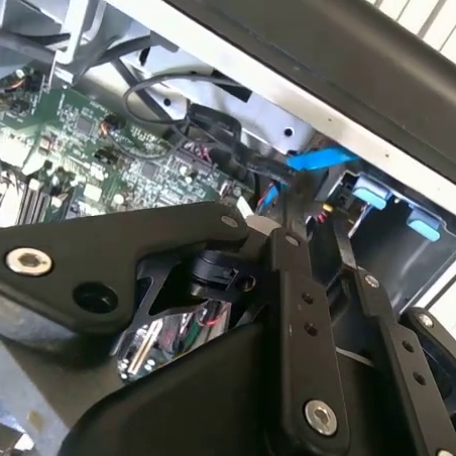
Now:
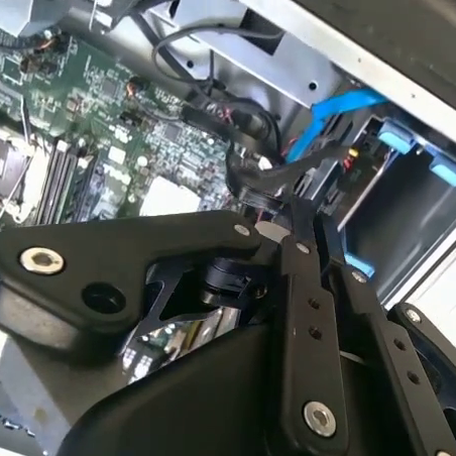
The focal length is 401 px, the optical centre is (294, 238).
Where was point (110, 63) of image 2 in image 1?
[84, 101]
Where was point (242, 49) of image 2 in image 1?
[215, 96]
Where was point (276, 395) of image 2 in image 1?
on the gripper
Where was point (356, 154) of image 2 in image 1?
[331, 209]
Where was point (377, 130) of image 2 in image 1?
[352, 184]
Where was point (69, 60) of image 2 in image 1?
[42, 98]
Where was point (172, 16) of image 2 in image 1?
[142, 64]
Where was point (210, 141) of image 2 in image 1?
[188, 179]
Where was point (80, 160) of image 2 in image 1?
[53, 199]
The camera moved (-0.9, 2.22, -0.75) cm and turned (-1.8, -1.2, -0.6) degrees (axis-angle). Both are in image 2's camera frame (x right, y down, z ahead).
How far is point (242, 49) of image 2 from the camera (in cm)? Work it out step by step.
Match in image 1: (215, 96)
Lens distortion: small
With the camera's turn undone = (215, 96) rotated by (1.8, 1.2, 0.6) degrees = (224, 81)
Shift in y = 81 − 49 = 32 px
Pixels from centre = 81 − 238 = -157 px
Depth = (focal length × move down − pixels from centre × move ahead) ÷ shift = (401 × 2.22 − (-157) × (-0.75)) ÷ 32 = (890.22 − 117.75) ÷ 32 = 772.47 ÷ 32 = 24.1 cm
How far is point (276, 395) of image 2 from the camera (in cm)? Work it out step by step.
Match in image 1: it moves with the camera, so can't triangulate
Depth by eye ≈ 6.8 cm
